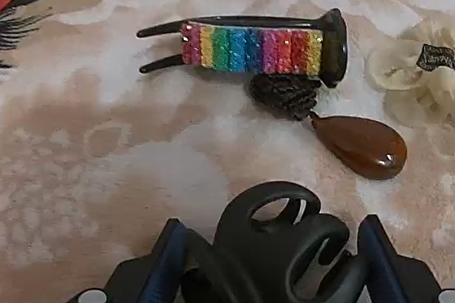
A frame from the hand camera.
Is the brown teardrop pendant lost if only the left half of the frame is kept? yes
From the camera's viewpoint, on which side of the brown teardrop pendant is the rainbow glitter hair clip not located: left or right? right
